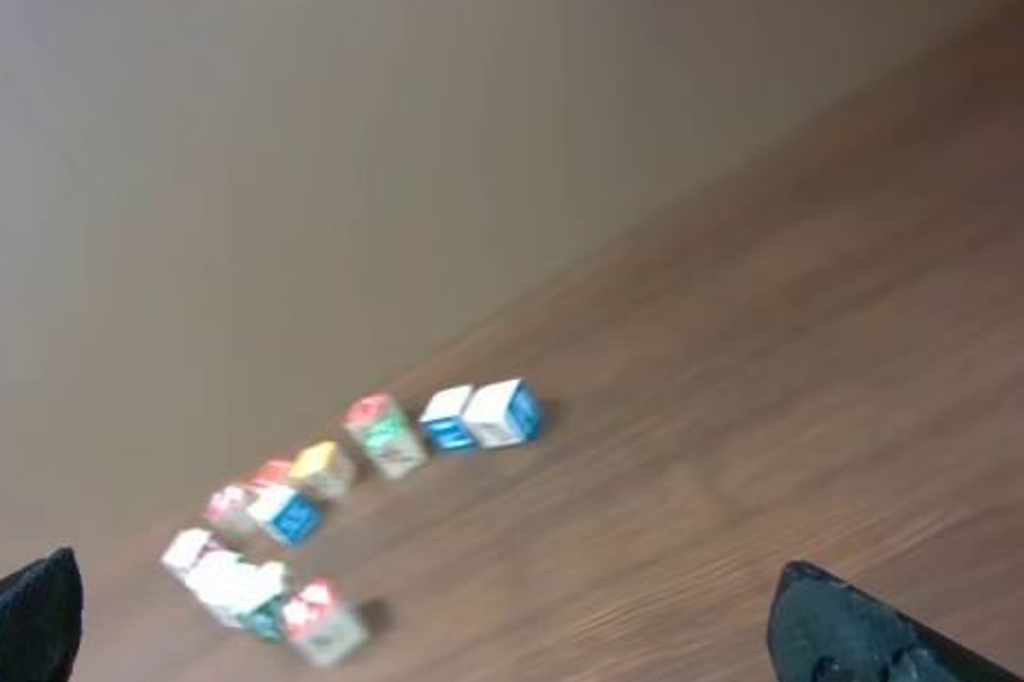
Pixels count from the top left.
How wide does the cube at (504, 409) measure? Probably around 4.9 centimetres.
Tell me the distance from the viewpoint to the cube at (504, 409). Around 43.9 centimetres.
